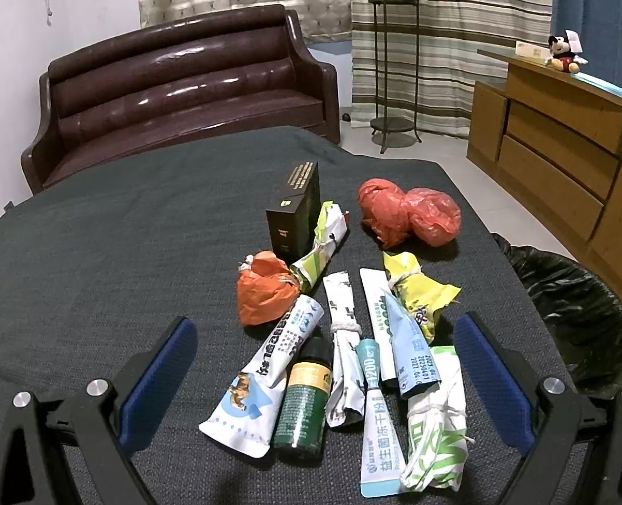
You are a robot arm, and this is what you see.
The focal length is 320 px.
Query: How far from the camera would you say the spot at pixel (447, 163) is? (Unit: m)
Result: Approx. 1.602 m.
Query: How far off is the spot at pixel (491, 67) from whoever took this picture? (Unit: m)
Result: Approx. 1.415 m.
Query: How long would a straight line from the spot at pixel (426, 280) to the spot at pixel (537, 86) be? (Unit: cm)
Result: Approx. 124.6 cm.
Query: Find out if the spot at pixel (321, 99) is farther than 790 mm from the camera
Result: Yes.
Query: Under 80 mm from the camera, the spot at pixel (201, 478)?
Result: No.
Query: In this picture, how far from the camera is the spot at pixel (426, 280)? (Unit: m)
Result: Approx. 0.185 m.
